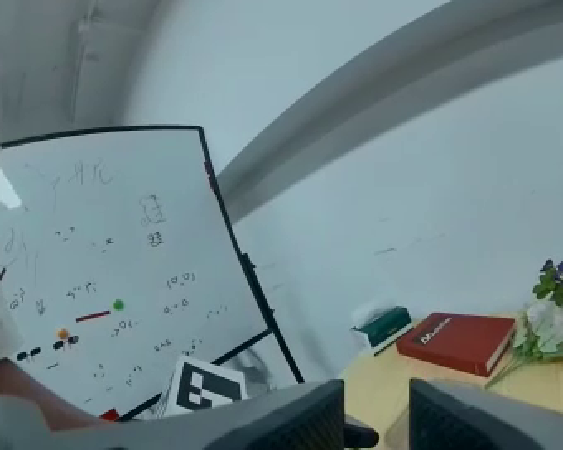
**Can you see whether point (x=274, y=199) or point (x=356, y=298) is farther from the camera?**
point (x=274, y=199)

**Is point (x=378, y=301) more remote from the camera than point (x=505, y=242)?**
yes

**How much farther away does point (x=280, y=268) sit than point (x=252, y=338) in centimetres? Digits only.**
19.9

**Measure point (x=356, y=298) to point (x=378, y=301), straight line. I need it in centimetres. Digits only.**
19.4

**Are the camera and point (x=335, y=220) separated by more than 200 centimetres?**
no

